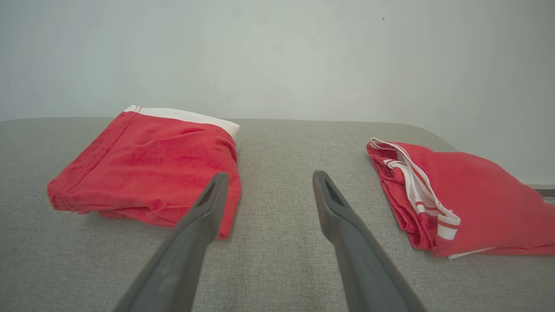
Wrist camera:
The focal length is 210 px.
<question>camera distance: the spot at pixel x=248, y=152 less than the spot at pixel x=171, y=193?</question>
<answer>no</answer>
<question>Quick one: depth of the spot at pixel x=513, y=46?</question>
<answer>20.9 in</answer>
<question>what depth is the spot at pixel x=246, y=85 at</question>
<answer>23.1 in</answer>
